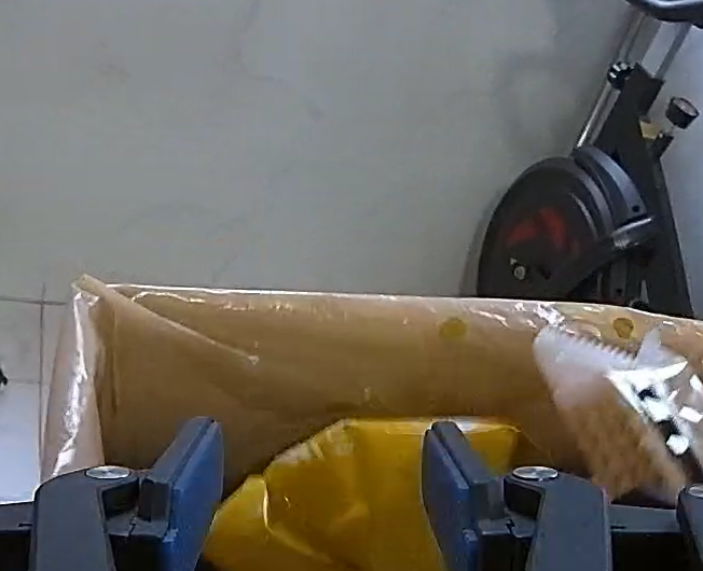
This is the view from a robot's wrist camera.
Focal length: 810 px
The camera is separated from the yellow bag located at x=334, y=521 by 0.24 meters.
The vector from the yellow bag located at x=334, y=521 to point x=101, y=142 has a length of 1.32 meters.
Looking at point x=416, y=485 and point x=101, y=142, the one further back is point x=101, y=142.
